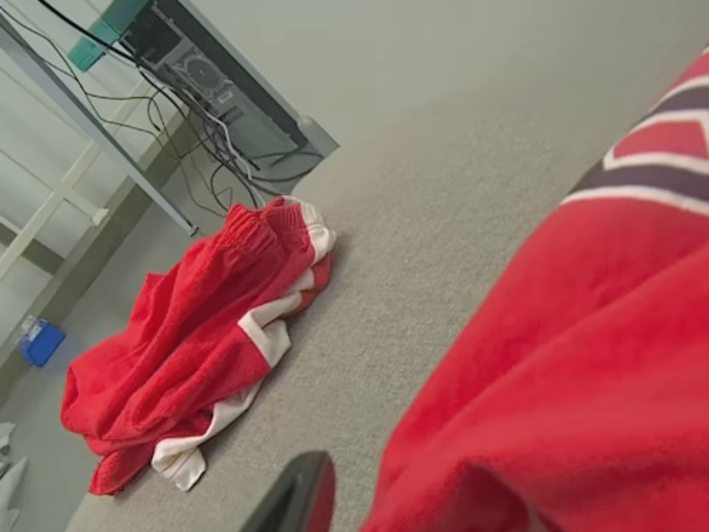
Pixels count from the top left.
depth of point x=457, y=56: 83.2 centimeters
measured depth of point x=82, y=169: 222.6 centimeters
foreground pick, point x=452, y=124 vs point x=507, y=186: point x=507, y=186
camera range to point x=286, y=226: 39.0 centimeters
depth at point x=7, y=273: 213.1 centimeters
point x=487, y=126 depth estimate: 40.2 centimeters
